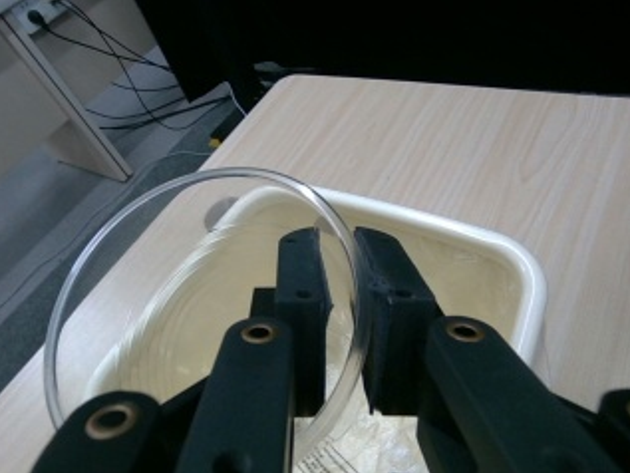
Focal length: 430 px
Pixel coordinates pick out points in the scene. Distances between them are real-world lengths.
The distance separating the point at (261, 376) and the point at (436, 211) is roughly 34.8 cm.
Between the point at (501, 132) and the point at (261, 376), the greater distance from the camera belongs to the point at (501, 132).
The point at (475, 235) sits 18.5 cm from the camera.
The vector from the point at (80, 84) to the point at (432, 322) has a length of 173.1 cm.
